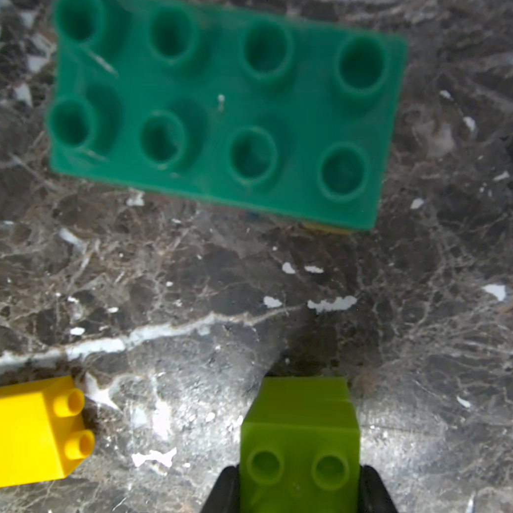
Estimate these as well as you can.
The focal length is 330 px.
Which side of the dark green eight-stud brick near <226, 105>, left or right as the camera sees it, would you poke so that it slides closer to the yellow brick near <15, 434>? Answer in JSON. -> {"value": "right"}
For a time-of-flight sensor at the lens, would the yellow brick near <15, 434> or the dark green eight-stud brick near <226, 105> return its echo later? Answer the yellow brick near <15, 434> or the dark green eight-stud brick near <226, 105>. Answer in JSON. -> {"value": "the yellow brick"}
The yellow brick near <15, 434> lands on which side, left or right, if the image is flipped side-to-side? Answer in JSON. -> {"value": "right"}
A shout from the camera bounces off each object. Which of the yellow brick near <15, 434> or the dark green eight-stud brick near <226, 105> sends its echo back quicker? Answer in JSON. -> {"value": "the dark green eight-stud brick"}
